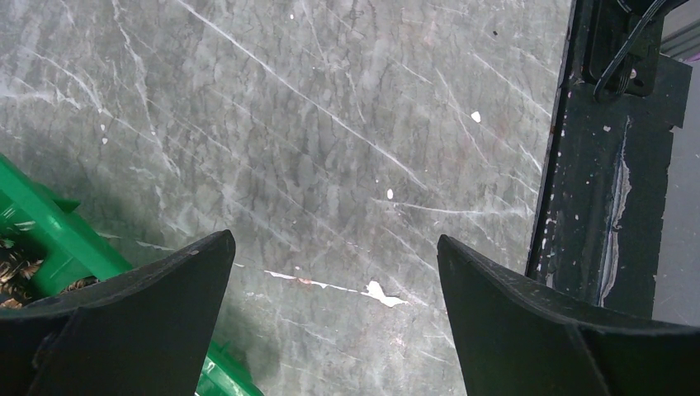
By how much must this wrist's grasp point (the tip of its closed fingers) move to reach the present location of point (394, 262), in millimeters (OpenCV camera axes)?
(44, 34, 147)

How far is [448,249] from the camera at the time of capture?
13.4cm

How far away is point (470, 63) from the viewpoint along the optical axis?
1.057ft

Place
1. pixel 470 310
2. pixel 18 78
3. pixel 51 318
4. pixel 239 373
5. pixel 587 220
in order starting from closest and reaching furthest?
pixel 51 318, pixel 470 310, pixel 239 373, pixel 18 78, pixel 587 220

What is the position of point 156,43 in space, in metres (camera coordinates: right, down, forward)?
(-0.155, -0.126, 0.284)

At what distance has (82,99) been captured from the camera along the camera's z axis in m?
0.27

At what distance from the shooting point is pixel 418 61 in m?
0.32

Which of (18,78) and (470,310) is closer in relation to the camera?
(470,310)

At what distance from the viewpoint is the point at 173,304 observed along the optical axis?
0.10m

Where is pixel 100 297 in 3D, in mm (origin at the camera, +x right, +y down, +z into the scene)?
(-55, 22, 78)

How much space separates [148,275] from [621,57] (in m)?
0.39

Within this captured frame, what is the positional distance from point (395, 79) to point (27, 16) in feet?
0.96

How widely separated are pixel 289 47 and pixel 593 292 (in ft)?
1.12

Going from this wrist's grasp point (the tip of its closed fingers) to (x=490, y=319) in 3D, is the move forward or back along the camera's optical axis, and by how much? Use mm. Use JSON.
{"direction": "back", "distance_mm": 56}

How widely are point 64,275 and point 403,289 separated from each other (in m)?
0.26

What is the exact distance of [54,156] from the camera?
10.47 inches

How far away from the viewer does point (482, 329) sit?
3.92 inches

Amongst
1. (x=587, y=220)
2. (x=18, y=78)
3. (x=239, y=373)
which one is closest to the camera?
(x=239, y=373)

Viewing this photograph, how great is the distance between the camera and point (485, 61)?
324mm

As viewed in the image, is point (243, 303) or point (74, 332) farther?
point (243, 303)

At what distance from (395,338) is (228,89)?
245 mm

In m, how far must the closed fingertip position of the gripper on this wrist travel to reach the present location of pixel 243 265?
0.15

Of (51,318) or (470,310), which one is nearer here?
(51,318)

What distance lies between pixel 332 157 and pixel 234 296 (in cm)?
13.5

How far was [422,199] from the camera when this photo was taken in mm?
304

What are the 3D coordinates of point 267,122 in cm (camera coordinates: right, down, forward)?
(-6.7, -6.4, 29.1)

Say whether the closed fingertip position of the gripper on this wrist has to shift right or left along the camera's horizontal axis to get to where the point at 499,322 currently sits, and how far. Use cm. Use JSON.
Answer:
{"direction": "right", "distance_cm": 4.4}
